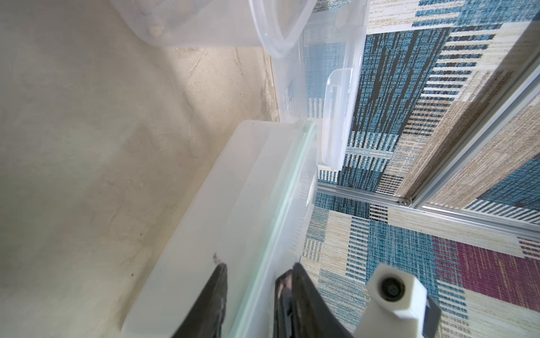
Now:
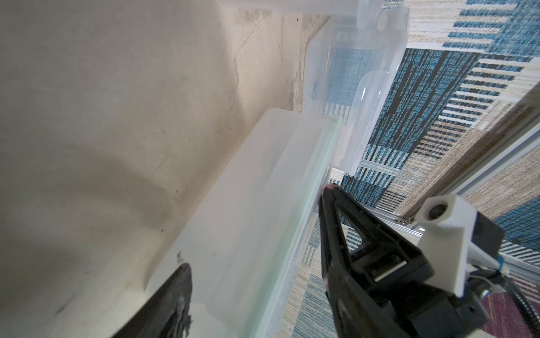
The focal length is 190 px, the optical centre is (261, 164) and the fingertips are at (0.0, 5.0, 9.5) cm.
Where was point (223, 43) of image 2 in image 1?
[165, 81]
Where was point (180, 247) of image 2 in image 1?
[154, 286]
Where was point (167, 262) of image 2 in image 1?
[143, 304]
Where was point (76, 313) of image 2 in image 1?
out of view
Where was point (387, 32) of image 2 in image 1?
[346, 28]
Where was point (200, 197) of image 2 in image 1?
[171, 231]
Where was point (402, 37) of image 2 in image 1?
[359, 32]
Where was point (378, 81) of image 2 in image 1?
[345, 78]
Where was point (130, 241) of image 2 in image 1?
[95, 295]
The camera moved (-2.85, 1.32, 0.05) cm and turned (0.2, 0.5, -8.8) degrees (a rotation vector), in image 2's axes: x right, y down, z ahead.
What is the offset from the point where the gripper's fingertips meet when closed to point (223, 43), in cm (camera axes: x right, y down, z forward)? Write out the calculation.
Match in image 1: (165, 81)
Lens distortion: small
Corrected for the turn = (165, 81) rotated by (-0.2, -0.5, 8.8) degrees = (177, 68)
Parallax in x = 177 - 223 = -46 px
Pixels from centre = 177 - 261 = -84 px
Depth = (focal length * move right - pixels from centre * move ahead) / parallax = (190 * (-2.85) - (-84) * 0.05) / (-46) = (-541.5 - (-4.2)) / (-46) = -537.3 / (-46) = 11.7 cm
Right of the camera: about -2.3 cm
Down from the camera: about -7.0 cm
From the fingertips = (right, down, depth) - fingertips = (-2.3, -7.0, 11.7) - (0.0, 5.0, 9.5) = (-2.3, -12.0, 2.2) cm
Between the fingers? no
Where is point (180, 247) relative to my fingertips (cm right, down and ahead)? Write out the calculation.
Match in image 1: (154, 286)
Lens distortion: small
Corrected for the turn = (154, 286) rotated by (-0.2, -0.5, 8.8) degrees = (134, 270)
Parallax in x = 134 - 180 = -46 px
Pixels from centre = 134 - 261 = -127 px
Depth = (focal length * move right - pixels from centre * move ahead) / parallax = (190 * (-2.85) - (-127) * 0.05) / (-46) = (-541.5 - (-6.35)) / (-46) = -535.15 / (-46) = 11.6 cm
Right of the camera: about -5.0 cm
Down from the camera: about 4.8 cm
From the fingertips = (right, down, depth) - fingertips = (-5.0, 4.8, 11.6) - (0.0, 5.0, 9.5) = (-5.0, -0.2, 2.1) cm
Between the fingers? no
